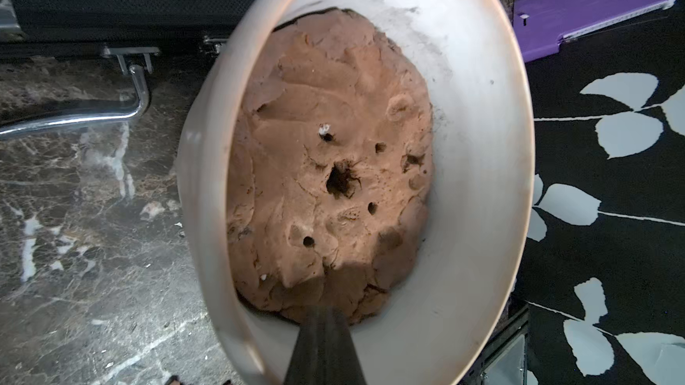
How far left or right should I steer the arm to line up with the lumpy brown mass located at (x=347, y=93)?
1.1 cm right
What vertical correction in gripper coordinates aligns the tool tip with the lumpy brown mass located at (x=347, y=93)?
6.3 cm up
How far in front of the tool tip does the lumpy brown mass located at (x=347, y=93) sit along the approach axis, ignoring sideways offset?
6.6 cm
